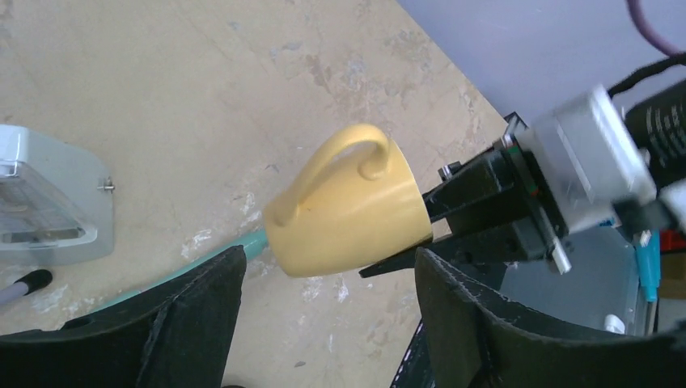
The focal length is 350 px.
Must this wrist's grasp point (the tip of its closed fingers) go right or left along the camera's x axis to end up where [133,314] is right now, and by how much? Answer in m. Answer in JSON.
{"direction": "left", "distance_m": 0.040}

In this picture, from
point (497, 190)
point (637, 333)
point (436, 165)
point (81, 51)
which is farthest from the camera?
point (637, 333)

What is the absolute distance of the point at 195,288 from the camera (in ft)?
0.318

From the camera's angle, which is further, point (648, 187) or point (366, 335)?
point (366, 335)

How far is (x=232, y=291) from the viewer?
12.9cm

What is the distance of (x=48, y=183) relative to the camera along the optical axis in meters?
0.246

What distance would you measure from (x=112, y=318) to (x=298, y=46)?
0.576 metres

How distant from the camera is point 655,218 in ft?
0.564

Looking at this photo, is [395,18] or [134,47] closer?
[134,47]

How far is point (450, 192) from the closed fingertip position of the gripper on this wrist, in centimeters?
9.5

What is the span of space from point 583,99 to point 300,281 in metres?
0.413

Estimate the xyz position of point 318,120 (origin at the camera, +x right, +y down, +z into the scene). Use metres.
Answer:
(-0.049, -0.123, 0.562)

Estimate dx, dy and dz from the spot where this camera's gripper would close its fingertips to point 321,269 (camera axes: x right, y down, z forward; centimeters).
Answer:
(-1.0, 2.3, 7.9)

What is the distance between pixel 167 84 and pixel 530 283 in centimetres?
72.7

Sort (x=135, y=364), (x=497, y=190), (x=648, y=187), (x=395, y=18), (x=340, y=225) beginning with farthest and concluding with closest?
(x=395, y=18) > (x=340, y=225) > (x=497, y=190) > (x=648, y=187) > (x=135, y=364)

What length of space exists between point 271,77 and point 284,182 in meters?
0.170

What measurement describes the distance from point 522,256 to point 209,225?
37.5cm

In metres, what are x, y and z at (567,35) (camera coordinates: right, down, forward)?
(0.404, -0.297, 0.634)

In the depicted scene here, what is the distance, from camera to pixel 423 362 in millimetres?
542

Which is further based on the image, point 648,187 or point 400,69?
point 400,69

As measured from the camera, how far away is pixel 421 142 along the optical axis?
2.157 feet

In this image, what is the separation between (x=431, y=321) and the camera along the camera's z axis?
0.384 feet

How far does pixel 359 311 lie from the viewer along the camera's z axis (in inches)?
20.27

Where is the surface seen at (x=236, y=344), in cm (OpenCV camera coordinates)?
(-13.8, 18.3, 42.7)

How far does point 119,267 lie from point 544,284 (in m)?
0.747

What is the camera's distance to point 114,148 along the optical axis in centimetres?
41.5

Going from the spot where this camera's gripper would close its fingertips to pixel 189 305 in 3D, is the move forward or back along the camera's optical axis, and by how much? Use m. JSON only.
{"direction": "back", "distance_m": 0.055}
